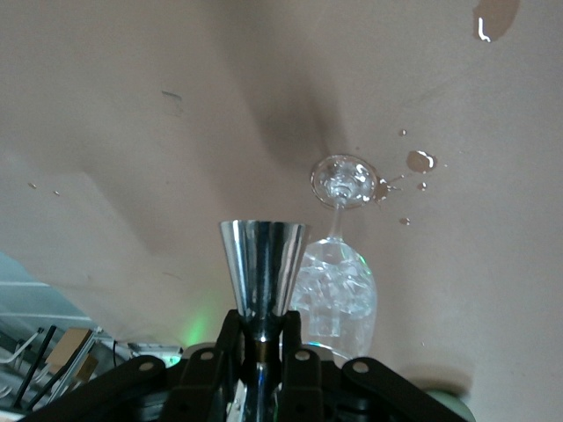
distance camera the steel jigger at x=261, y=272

Around 132 mm.

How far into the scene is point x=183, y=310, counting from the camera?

Around 654 mm.

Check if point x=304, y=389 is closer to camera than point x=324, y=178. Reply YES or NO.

YES.

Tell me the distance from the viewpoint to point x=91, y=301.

Around 712 mm.

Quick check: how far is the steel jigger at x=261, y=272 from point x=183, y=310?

Around 576 mm.

